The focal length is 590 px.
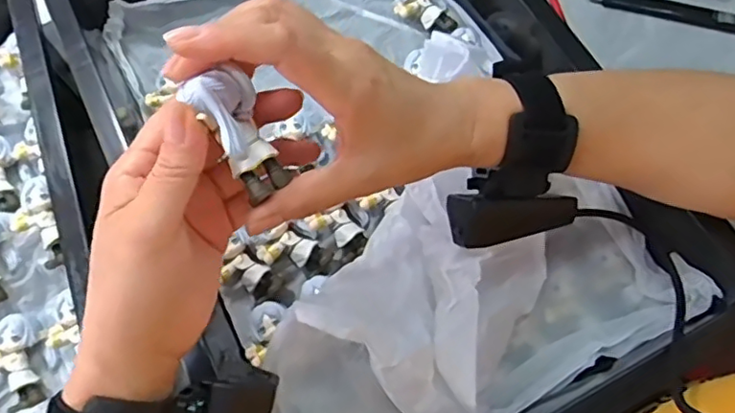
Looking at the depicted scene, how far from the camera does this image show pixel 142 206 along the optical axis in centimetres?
23.5

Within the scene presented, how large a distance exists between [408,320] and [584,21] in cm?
30.8

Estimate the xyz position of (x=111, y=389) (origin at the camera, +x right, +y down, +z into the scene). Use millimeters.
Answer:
(-102, 73, 239)

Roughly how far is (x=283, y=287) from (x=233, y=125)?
0.191 metres

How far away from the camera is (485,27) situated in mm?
460

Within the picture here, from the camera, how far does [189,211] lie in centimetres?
28.2

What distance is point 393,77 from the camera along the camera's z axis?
26.8cm

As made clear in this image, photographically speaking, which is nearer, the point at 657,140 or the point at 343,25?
the point at 657,140

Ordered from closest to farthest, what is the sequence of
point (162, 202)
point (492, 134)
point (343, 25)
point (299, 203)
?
point (162, 202) < point (299, 203) < point (492, 134) < point (343, 25)

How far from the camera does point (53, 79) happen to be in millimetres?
394

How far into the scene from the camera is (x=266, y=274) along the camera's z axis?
0.409m

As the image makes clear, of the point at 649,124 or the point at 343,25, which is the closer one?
the point at 649,124

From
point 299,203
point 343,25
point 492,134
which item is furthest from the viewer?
point 343,25

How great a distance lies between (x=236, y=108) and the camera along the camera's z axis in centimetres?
25.8

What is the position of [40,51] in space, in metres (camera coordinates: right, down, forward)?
(-0.223, -0.106, 0.392)

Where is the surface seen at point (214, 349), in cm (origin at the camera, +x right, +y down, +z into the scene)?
(-10.3, 9.5, 40.0)

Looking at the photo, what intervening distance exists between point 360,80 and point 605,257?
233 millimetres

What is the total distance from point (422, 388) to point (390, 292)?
0.178 ft

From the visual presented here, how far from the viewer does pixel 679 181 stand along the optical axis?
309mm

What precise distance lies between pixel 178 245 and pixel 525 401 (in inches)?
9.25

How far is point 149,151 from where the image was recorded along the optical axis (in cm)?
25.2

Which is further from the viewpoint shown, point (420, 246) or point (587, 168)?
point (420, 246)

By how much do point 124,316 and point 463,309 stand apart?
0.177m
